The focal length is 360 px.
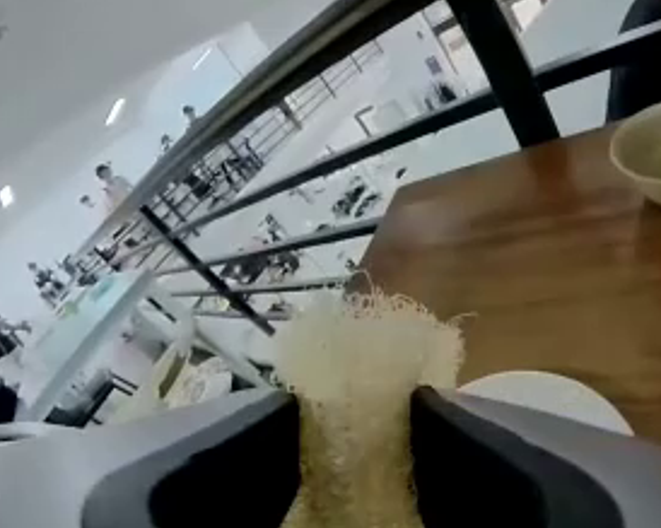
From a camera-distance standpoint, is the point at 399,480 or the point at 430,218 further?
the point at 430,218

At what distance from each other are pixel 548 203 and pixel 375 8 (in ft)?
1.094

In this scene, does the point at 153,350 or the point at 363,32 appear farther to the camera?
the point at 153,350

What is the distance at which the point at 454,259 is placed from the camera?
364mm

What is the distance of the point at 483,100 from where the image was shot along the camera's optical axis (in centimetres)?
46.1

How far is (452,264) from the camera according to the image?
362mm

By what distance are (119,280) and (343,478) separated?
5.946 feet

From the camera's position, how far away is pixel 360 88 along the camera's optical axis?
527.4 centimetres

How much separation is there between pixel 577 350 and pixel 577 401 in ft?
0.136

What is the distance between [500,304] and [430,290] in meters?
0.080

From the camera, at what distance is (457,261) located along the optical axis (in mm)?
358

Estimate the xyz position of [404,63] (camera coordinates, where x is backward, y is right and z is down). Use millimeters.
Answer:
(-5162, 1159, -3162)

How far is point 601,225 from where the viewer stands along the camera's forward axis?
266 millimetres

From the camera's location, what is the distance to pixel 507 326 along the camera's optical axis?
0.270 meters

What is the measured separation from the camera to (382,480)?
4.06 inches

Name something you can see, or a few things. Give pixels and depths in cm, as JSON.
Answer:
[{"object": "plate", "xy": [560, 399], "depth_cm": 19.9}]

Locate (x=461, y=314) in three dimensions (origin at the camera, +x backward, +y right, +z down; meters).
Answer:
(-0.309, 0.114, 0.046)

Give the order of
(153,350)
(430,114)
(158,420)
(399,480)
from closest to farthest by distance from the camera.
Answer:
1. (158,420)
2. (399,480)
3. (430,114)
4. (153,350)
